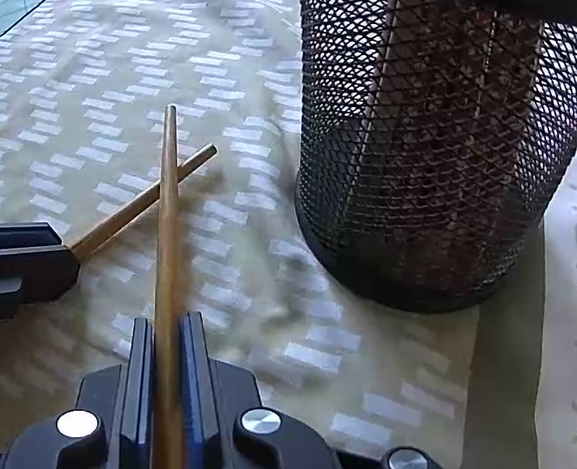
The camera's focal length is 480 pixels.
The spot at pixel (492,46) vs the spot at pixel (59,257): is the first one farther from the camera? Write 1 for yes and 0 for no.
0

what depth is the spot at pixel (411,391) at
In cm, please.
Approximately 12cm.

the spot at pixel (501,274) vs the spot at pixel (116,181), which is further away
The spot at pixel (116,181).

Checking: how far is the spot at pixel (68,408) from my camera right now in cm?
Approximately 11cm.

